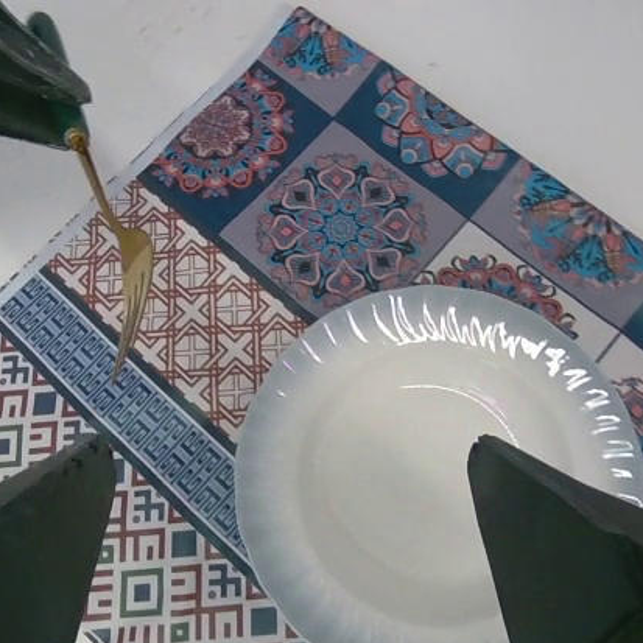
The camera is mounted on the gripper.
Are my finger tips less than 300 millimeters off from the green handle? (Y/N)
Y

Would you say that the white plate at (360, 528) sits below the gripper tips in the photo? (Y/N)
Y

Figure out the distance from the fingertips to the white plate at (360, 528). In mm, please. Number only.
200

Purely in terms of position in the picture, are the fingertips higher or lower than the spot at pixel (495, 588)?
higher

